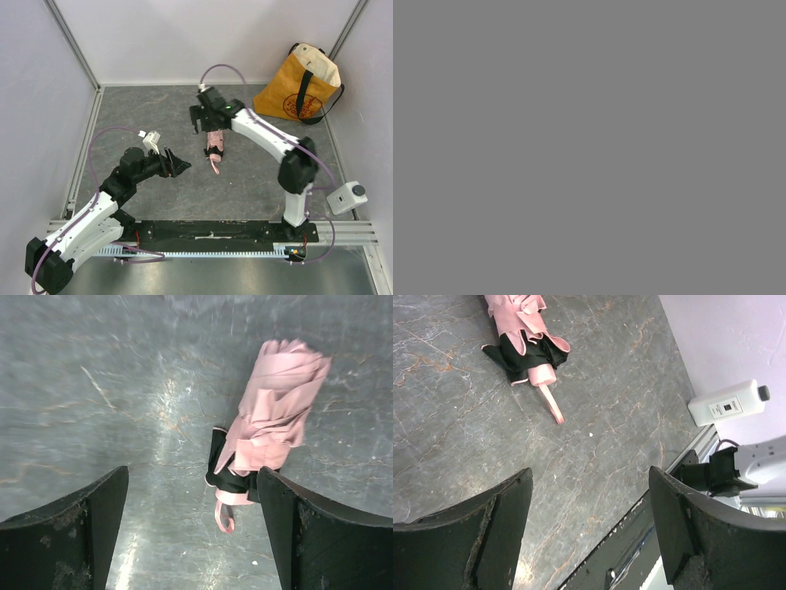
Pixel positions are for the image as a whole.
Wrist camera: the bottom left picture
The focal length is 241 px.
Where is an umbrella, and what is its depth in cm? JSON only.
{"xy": [276, 418], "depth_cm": 22.2}
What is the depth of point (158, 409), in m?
0.295
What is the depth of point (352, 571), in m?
0.064
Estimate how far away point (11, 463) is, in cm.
35.4
